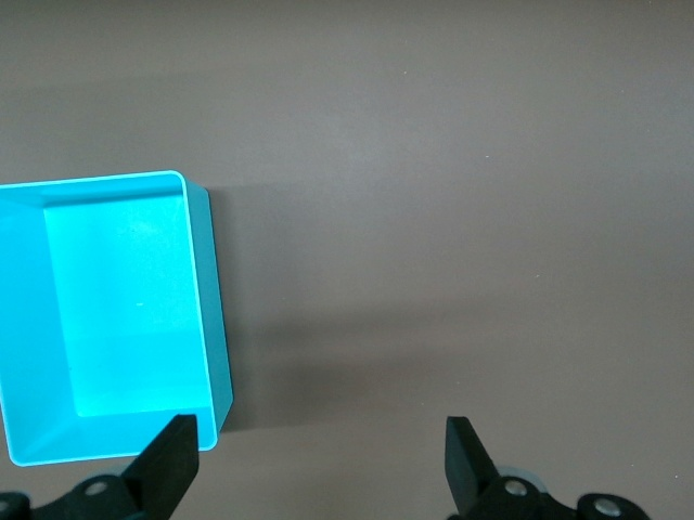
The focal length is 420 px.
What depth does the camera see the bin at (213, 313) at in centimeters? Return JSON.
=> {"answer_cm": 41.1}
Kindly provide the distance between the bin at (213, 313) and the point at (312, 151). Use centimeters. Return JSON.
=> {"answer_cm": 19.3}
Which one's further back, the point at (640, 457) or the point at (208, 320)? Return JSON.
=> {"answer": "point at (640, 457)"}
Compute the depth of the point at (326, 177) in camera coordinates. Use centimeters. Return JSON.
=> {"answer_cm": 44.1}
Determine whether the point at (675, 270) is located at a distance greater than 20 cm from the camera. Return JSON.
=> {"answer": true}
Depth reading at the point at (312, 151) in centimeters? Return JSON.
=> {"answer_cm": 43.7}
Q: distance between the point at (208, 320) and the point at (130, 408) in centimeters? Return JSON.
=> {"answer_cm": 18.8}
